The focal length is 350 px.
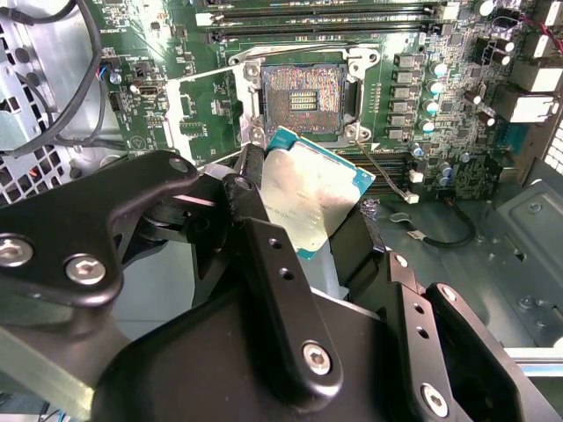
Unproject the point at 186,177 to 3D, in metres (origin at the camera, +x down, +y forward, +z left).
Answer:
(-0.009, 0.101, 0.027)

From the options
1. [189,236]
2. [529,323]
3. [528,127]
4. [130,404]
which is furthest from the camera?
[528,127]

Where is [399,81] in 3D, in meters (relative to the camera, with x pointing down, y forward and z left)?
(-0.089, 0.242, -0.084)

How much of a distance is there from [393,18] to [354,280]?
0.181 m

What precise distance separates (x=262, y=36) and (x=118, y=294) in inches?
8.31

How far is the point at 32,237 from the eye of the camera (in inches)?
2.45

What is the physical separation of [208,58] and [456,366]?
0.229 metres

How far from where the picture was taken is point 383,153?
0.906 feet

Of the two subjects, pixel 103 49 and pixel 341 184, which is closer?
pixel 341 184

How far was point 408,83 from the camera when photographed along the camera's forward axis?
24.4cm

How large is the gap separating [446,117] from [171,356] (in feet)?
0.864

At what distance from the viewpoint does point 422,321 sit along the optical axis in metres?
0.089

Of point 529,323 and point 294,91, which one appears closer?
point 529,323

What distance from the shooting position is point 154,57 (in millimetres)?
240

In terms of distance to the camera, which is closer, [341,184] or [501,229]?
[341,184]

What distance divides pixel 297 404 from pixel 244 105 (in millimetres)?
221

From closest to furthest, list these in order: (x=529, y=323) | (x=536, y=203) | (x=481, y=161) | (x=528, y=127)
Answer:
(x=529, y=323), (x=536, y=203), (x=528, y=127), (x=481, y=161)

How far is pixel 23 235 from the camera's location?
6.2cm

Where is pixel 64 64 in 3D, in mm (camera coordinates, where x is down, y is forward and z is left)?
(-107, 255, 160)

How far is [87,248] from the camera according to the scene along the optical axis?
0.066 m

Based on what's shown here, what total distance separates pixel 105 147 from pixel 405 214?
0.851 ft

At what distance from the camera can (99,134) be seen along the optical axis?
0.958 feet

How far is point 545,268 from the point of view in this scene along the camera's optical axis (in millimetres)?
202
